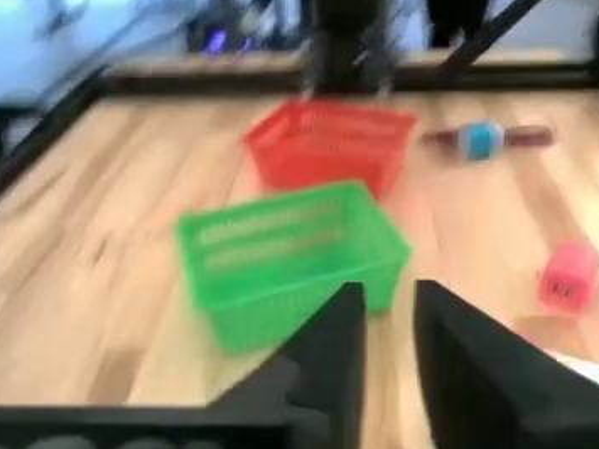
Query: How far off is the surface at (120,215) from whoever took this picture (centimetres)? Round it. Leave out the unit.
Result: 55
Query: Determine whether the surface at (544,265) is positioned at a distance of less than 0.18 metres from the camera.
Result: nope
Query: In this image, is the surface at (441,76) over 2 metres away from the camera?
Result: nope
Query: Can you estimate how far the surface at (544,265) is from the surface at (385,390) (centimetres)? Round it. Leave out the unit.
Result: 19
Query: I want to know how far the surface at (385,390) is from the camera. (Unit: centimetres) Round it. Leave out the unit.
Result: 35
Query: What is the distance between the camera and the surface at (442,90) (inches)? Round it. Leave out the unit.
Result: 30
